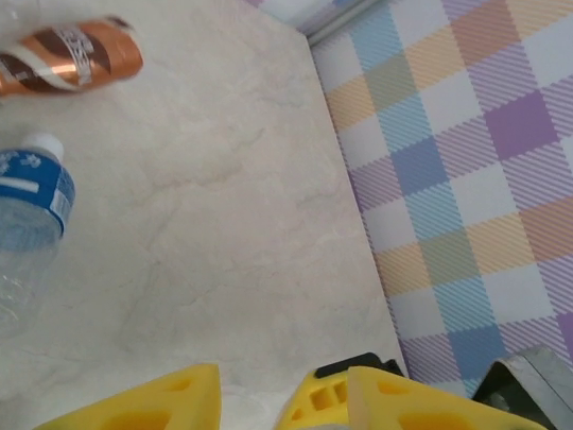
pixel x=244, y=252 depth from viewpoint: 0.51 m
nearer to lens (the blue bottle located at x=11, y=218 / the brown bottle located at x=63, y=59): the blue bottle
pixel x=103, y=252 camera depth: 0.36 m
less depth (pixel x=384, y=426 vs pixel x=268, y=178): pixel x=384, y=426
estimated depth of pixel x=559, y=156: 0.66 m
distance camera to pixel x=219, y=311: 0.44 m
